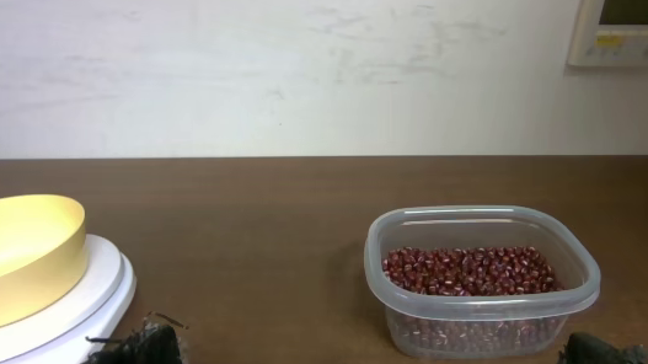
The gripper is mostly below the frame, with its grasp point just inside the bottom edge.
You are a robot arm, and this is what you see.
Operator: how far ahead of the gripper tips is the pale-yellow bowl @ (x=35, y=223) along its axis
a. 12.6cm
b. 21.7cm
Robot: b
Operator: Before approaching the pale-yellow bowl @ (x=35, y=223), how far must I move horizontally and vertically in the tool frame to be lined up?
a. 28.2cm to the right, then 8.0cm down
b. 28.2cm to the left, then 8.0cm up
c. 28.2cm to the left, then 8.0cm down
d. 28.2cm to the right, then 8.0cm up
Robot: c
